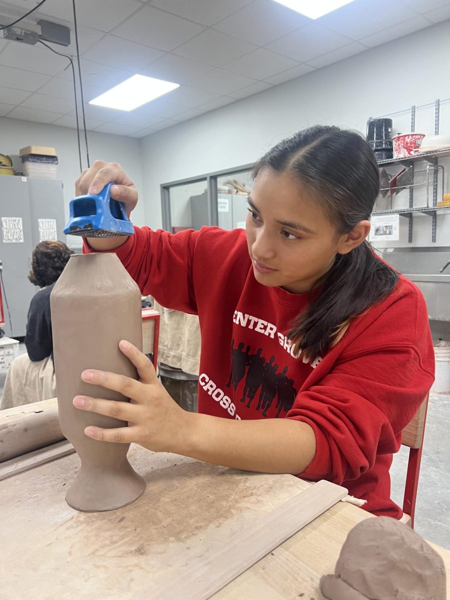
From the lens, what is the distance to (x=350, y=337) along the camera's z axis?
753 mm

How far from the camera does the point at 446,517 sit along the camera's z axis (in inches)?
64.5

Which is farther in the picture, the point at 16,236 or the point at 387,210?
the point at 16,236

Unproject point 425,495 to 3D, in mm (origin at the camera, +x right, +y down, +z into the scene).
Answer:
(828, 805, 1787)

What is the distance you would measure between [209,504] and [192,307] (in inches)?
24.5

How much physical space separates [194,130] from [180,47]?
187cm

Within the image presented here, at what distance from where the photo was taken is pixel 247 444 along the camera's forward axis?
65 centimetres

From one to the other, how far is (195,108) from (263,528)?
499 cm

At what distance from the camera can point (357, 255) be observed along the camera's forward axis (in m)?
0.87

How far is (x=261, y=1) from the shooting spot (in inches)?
110

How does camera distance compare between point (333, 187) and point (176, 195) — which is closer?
point (333, 187)

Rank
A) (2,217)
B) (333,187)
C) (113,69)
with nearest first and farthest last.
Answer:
(333,187) < (113,69) < (2,217)

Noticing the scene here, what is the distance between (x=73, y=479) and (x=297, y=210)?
559 millimetres

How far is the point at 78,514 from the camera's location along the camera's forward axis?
0.59 meters

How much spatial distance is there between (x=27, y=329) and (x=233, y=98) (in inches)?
141

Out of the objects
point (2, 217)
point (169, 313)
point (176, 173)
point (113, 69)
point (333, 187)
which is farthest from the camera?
point (176, 173)

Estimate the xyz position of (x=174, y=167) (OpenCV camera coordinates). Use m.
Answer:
(-0.65, -1.72, 5.63)

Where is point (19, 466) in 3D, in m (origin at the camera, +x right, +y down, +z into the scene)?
(-0.34, 0.27, 0.71)

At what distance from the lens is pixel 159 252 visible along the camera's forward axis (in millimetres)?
1031

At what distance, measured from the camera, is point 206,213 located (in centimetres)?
547

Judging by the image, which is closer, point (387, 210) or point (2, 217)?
point (387, 210)

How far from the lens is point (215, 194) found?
523cm

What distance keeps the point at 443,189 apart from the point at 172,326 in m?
2.33
